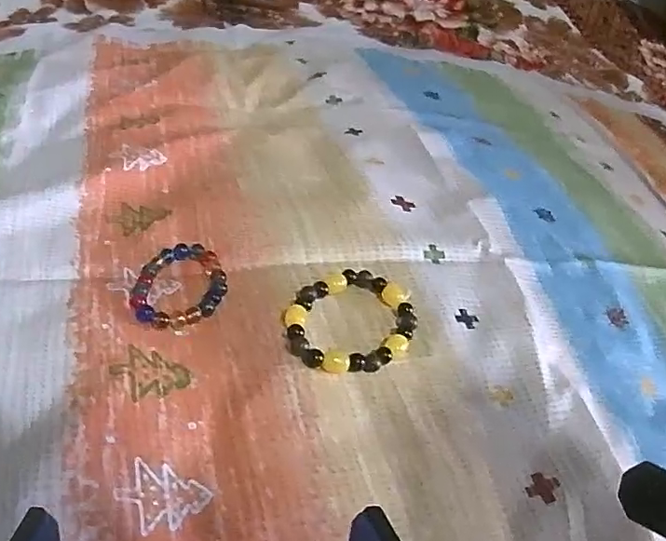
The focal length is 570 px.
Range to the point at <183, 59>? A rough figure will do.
Approximately 57cm.
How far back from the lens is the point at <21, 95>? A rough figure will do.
Approximately 46cm.
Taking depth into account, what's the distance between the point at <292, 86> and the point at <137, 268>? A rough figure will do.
Approximately 31cm.
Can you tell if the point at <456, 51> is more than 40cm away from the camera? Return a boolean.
True
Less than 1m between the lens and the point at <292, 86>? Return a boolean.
True
